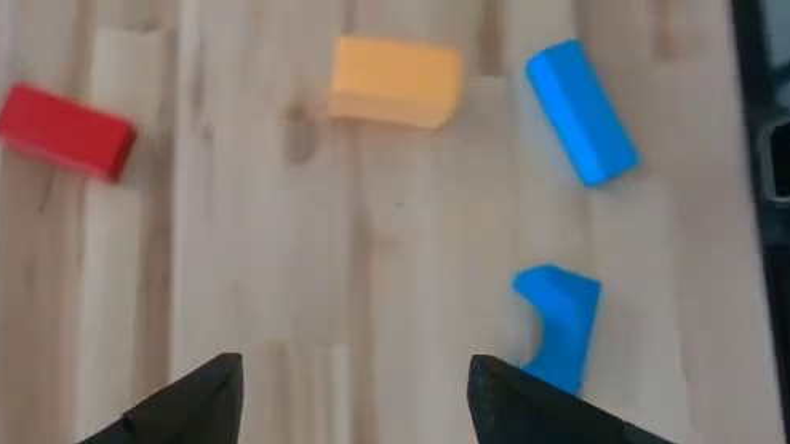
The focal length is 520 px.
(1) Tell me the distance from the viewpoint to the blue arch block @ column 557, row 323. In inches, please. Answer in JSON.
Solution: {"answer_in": 9.8}
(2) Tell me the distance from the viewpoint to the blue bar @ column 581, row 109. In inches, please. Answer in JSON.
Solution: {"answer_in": 10.4}
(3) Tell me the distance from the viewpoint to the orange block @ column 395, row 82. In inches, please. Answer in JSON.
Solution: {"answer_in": 9.8}
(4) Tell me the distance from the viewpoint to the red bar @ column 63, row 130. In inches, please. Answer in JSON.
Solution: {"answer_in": 9.8}
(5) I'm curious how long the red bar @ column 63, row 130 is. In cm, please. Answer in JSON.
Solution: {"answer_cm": 6.3}
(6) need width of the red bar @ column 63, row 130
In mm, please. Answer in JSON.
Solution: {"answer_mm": 32}
